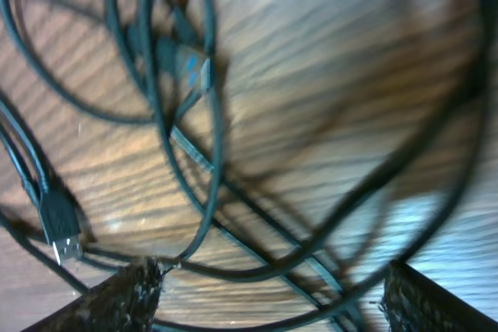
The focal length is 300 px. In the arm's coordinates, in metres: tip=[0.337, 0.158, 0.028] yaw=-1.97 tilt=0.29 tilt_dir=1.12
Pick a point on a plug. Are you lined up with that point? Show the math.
Plug: at (56, 211)
Going straight down, the gripper lands at: (301, 212)
Gap right in the image ≈ -0.139 m
Gap up in the image ≈ -0.022 m
Image right, in the arm's axes = (cos(yaw), sin(yaw)) = (cos(-1.97), sin(-1.97)) = (-0.389, -0.921)
Image up, in the arm's axes = (-sin(yaw), cos(yaw)) = (0.921, -0.389)
Move = gap right · image right + gap up · image up = -0.139 · (-0.389, -0.921) + (-0.022) · (0.921, -0.389) = (0.034, 0.137) m
Goal = tip + move = (0.337, 0.158) + (0.034, 0.137) = (0.371, 0.295) m
Length of the move = √(0.034² + 0.137²) = 0.141 m
Lined up (within 0.02 m)? 0.141 ≥ 0.02, so no
